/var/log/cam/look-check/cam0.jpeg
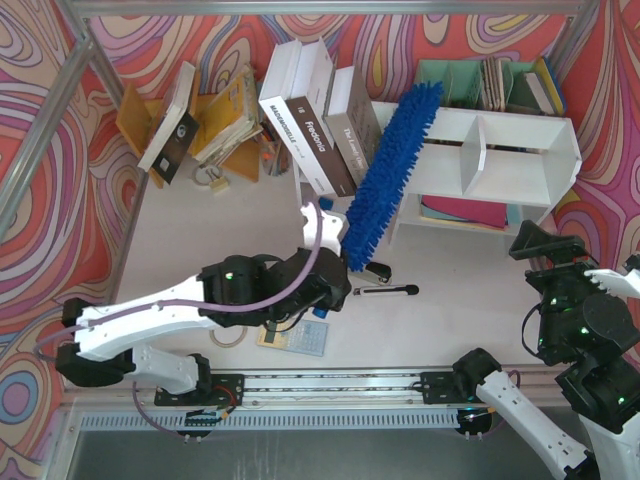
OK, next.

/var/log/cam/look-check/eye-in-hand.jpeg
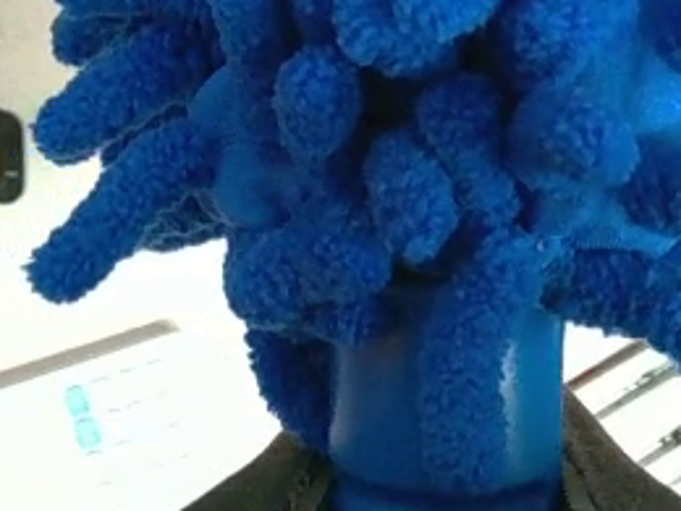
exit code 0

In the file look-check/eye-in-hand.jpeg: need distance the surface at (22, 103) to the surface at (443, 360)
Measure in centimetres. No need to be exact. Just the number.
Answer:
36
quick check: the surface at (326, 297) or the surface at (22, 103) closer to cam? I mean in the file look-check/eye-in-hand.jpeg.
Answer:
surface at (326, 297)
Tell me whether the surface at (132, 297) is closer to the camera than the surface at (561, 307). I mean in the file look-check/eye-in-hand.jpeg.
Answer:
no
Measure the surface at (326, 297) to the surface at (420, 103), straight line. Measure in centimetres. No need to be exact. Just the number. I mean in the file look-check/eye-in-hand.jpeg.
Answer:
2
